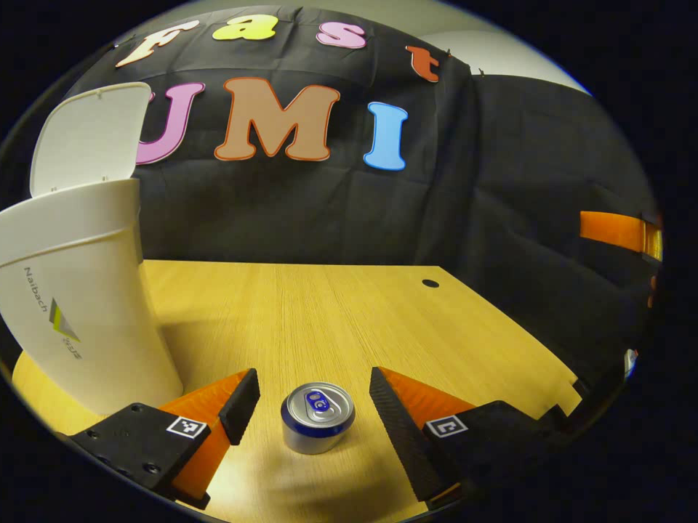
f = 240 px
(1) Depth estimate for pixel 382,256, please.
Solution: 814 mm
(2) Compare pixel 161,325 with pixel 360,102: which one is closer to the camera?
Solution: Pixel 161,325
(3) Pixel 456,333 — depth?
Solution: 396 mm
(4) How far into the scene is pixel 239,160, counting from the camera?
Solution: 518 mm
(5) How far does pixel 161,325 sit from pixel 456,333?
Solution: 544 mm
(6) Could you work out the distance between pixel 360,102 and pixel 239,160?
Solution: 423 mm
(7) What's the 3D distance pixel 382,256 to pixel 308,135?
Solution: 517 mm
